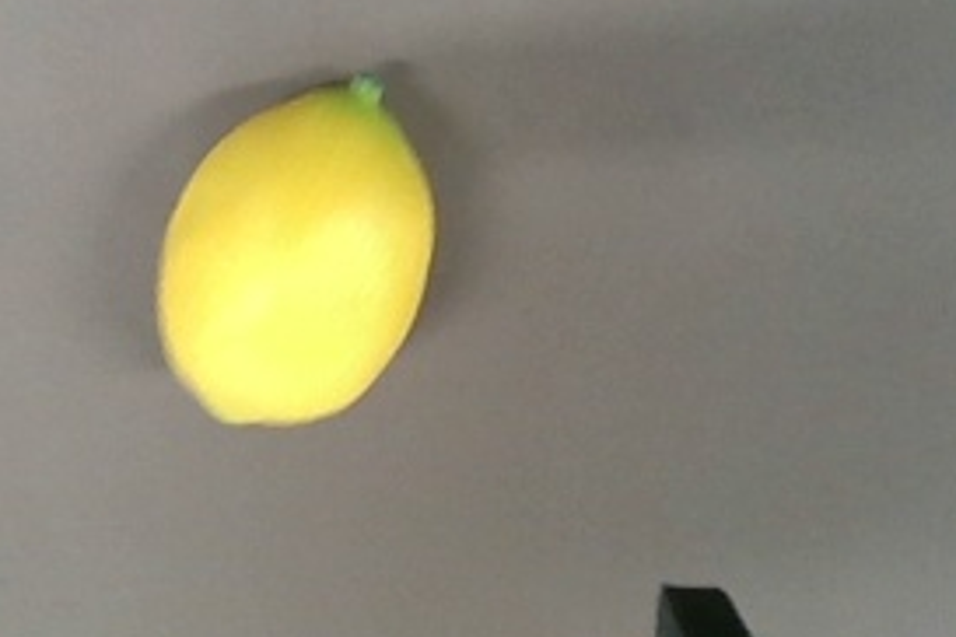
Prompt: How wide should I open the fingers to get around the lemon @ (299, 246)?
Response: 6 centimetres or so.

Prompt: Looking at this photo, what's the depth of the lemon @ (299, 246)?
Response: Looks like 31 centimetres.

